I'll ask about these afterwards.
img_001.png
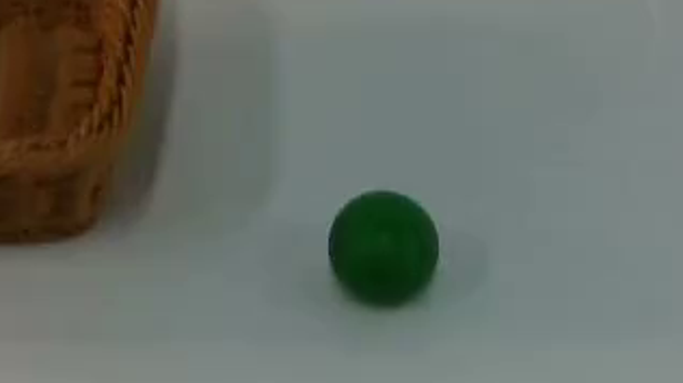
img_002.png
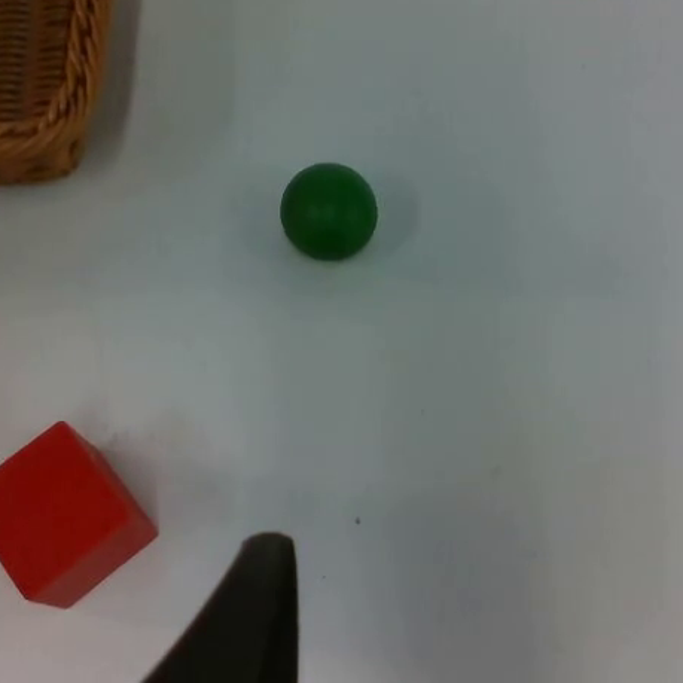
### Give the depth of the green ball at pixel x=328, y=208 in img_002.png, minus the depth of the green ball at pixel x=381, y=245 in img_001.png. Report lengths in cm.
-10.9 centimeters

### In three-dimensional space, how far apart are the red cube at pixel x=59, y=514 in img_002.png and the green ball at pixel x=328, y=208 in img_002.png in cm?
approximately 16.8 centimeters

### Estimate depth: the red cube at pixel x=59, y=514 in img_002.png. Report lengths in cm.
approximately 33.9 centimeters

